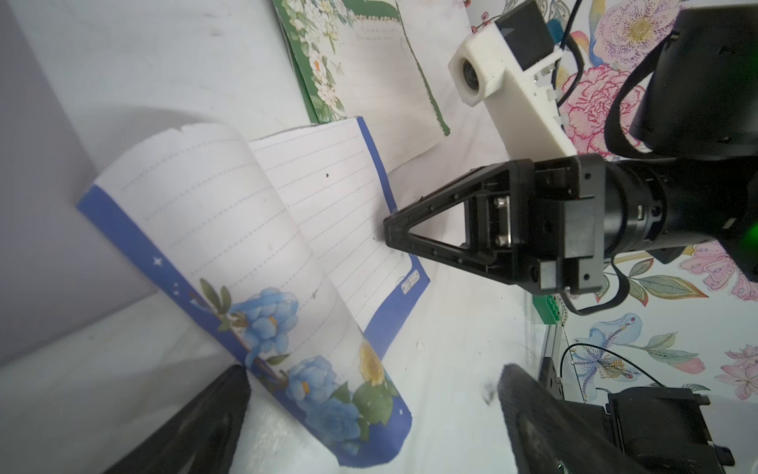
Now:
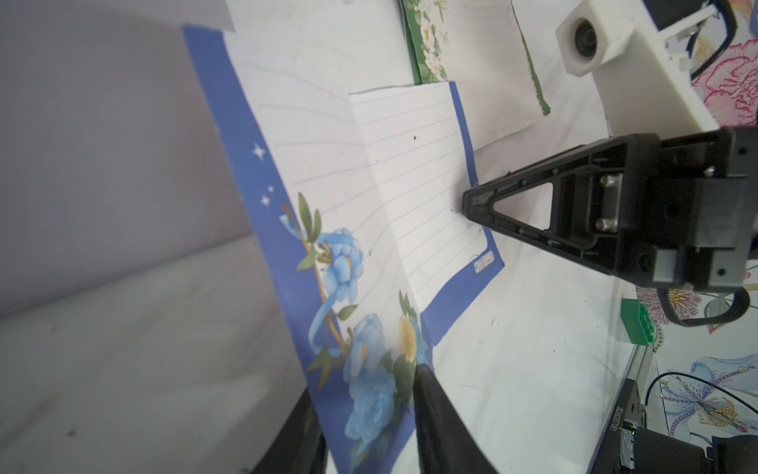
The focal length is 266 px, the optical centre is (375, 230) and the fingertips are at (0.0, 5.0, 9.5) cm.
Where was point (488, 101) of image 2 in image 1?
[392, 126]
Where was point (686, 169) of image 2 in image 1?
[555, 190]
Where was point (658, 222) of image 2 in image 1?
[540, 237]
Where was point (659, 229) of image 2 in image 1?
[542, 243]
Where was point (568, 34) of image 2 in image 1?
[457, 69]
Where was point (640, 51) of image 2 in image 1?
[512, 87]
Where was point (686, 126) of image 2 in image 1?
[553, 150]
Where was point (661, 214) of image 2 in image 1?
[541, 230]
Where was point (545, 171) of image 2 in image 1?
[448, 196]
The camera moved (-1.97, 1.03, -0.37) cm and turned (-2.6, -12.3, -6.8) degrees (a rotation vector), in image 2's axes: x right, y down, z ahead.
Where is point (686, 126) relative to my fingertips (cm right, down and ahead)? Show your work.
Same point in image 1: (553, 150)
Lens distortion: small, but non-square pixels can throw off triangulation
Depth by eye ≈ 12.1 cm
Right of the camera ≈ 14.2 cm
Down from the camera ≈ -4.4 cm
Offset = (right, down, depth) - fingertips = (14.2, -4.4, 12.1) - (0.0, 5.0, 9.5) = (14.2, -9.4, 2.6) cm
Would the fingertips close on that exact spot? no
